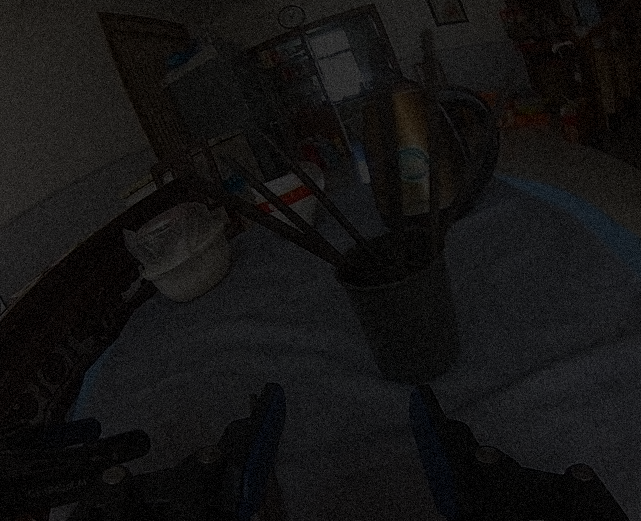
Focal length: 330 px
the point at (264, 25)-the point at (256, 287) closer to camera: The point at (256, 287).
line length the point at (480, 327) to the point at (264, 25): 4926 mm.
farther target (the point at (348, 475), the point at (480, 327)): The point at (480, 327).
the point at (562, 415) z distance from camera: 158 mm.
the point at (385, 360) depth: 246 mm.
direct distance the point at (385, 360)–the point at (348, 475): 93 mm.
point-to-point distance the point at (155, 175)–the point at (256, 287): 1489 mm.
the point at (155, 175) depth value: 1642 mm.
